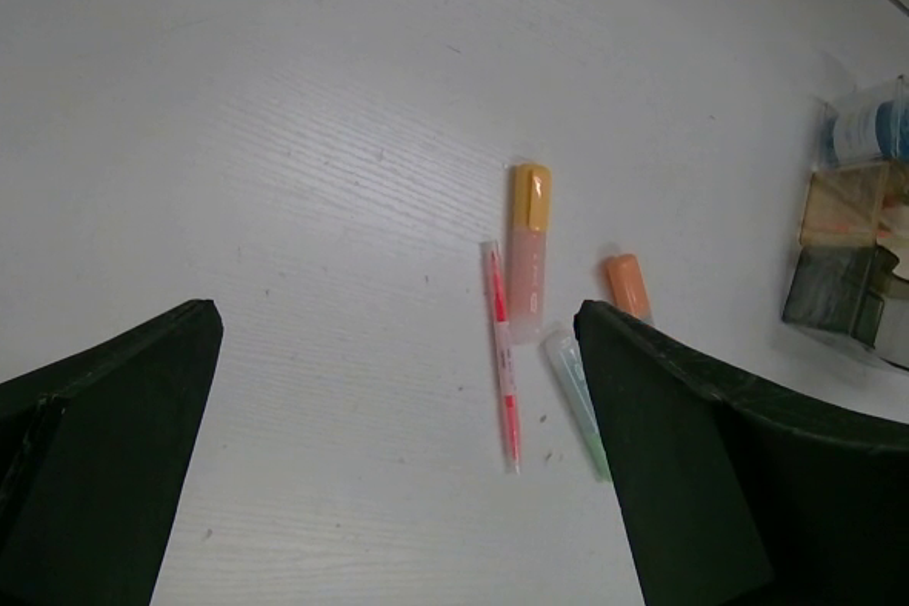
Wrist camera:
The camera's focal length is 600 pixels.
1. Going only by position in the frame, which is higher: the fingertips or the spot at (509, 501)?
The fingertips.
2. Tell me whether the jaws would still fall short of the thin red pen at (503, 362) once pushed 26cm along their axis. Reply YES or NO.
NO.
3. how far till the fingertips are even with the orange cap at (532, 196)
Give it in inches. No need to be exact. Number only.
7
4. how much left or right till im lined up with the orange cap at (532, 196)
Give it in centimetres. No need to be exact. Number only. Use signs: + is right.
8
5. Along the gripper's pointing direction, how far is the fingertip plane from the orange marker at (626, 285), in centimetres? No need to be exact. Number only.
16
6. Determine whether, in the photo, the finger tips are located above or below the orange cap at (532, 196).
Below.
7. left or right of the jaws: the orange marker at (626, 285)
right
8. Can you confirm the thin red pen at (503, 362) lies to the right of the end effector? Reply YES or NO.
YES.
